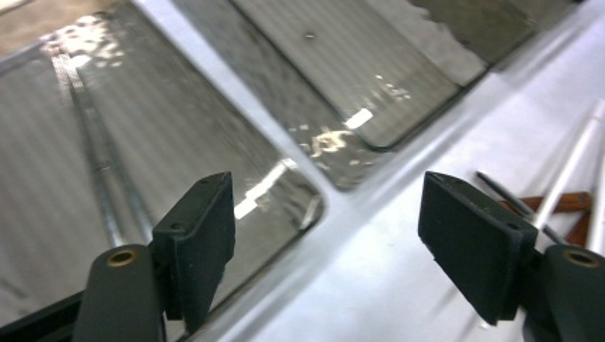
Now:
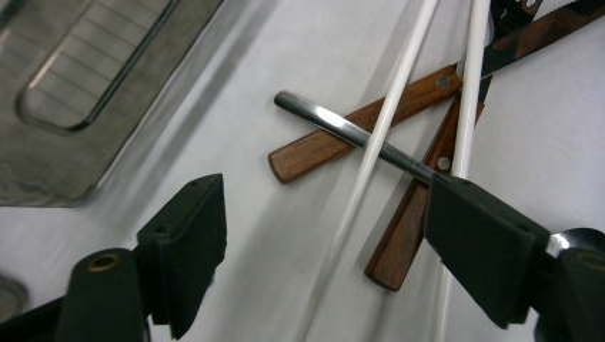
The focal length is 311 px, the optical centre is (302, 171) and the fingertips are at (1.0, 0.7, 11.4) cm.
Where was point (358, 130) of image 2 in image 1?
[528, 208]
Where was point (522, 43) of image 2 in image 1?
out of view
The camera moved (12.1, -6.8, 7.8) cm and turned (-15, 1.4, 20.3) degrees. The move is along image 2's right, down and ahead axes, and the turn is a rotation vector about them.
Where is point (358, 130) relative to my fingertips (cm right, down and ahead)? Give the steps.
Match in image 1: (528, 208)
Lens distortion: small
Corrected for the turn = (528, 208) rotated by (15, -1.4, -20.3) degrees = (509, 46)
Shift in x = 509 − 358 = 151 px
Pixels from centre = 509 − 302 = 207 px
Depth = (focal length × move right − pixels from centre × move ahead) / shift = (311 × 12.1 − 207 × 7.8) / 151 = (3763.1 − 1614.6) / 151 = 2148.5 / 151 = 14.2 cm
Right of the camera = (x − centre x) × depth / focal length = (358 − 302) × 14.2 / 311 = 2.6 cm
Down from the camera = (y − centre y) × depth / focal length = (130 − 171) × 14.2 / 311 = -1.9 cm
From the fingertips = (right, down, depth) − fingertips = (2.6, -1.9, 14.2) − (1.0, 0.7, 11.4) = (1.6, -2.6, 2.8) cm
Is that point where the fingertips would close? no
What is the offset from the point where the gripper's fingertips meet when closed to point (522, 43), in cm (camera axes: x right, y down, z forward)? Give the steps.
Match in image 1: out of view, so can't triangulate
Depth ≈ 15.5 cm
Right of the camera ≈ 11.1 cm
Down from the camera ≈ -6.5 cm
From the fingertips = (right, down, depth) − fingertips = (11.1, -6.5, 15.5) − (1.0, 0.7, 11.4) = (10.1, -7.2, 4.1) cm
Is that point where the fingertips would close? no
